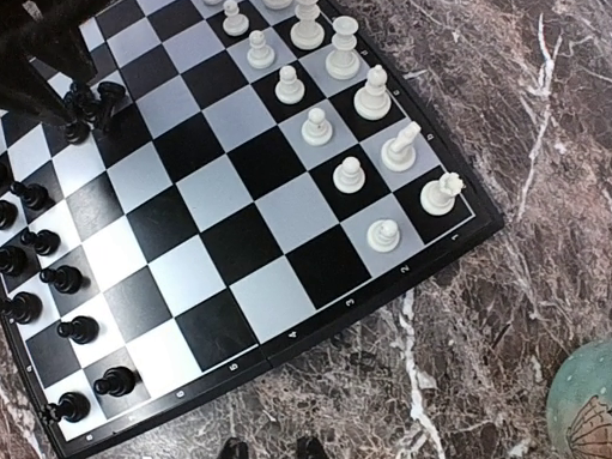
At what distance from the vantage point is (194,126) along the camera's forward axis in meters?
0.22

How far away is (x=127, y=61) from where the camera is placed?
232 millimetres

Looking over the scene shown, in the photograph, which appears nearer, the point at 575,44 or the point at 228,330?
the point at 228,330

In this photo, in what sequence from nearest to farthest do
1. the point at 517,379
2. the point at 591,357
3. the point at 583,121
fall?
the point at 591,357
the point at 517,379
the point at 583,121

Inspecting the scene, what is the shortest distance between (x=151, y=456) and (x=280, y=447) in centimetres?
7.5

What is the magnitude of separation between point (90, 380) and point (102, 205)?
3.86 inches

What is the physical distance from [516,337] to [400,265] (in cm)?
8.3

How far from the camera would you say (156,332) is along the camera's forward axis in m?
0.20

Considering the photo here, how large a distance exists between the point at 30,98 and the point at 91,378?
5.77 inches

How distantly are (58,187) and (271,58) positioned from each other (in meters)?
0.15

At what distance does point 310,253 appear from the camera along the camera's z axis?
0.20 meters

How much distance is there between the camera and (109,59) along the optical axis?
0.23m

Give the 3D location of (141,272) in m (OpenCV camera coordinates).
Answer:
(-0.086, 0.022, 0.202)

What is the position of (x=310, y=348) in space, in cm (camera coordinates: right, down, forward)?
(0.3, 6.2, 20.8)

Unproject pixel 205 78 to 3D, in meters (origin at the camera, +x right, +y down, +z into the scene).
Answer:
(-0.058, -0.089, 0.225)

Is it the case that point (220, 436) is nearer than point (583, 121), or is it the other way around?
point (220, 436)

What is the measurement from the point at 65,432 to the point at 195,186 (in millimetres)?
159

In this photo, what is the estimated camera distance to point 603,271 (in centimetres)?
21.0

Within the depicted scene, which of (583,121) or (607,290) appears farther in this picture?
(583,121)

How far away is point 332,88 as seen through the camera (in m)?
0.22

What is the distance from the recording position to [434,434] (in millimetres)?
195

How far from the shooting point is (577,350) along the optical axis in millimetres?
197

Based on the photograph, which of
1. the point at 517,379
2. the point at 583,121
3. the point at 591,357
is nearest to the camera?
the point at 591,357
